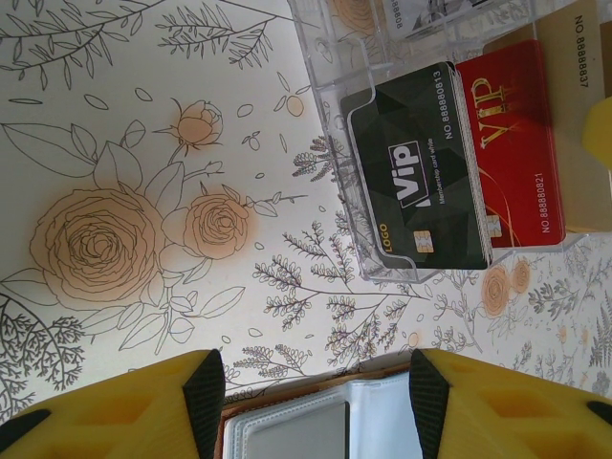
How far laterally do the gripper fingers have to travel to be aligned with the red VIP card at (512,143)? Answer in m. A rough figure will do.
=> 0.08 metres to the right.
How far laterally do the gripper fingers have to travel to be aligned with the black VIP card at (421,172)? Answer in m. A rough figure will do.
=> 0.05 metres to the right.
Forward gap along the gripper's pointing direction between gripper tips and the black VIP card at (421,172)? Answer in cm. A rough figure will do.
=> 9 centimetres.
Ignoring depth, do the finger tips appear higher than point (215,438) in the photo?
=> Yes.
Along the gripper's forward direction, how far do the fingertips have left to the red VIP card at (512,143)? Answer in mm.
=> 89 millimetres.
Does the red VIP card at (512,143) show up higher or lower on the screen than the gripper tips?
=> Higher.
